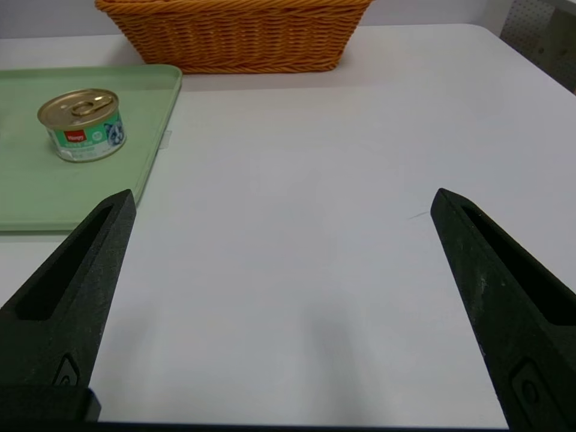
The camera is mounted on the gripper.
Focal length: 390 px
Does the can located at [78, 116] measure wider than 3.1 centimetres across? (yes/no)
yes
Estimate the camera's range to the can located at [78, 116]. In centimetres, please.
31.3 centimetres
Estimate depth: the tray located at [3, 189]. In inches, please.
11.8 inches
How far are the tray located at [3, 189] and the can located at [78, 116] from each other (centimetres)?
8.1 centimetres
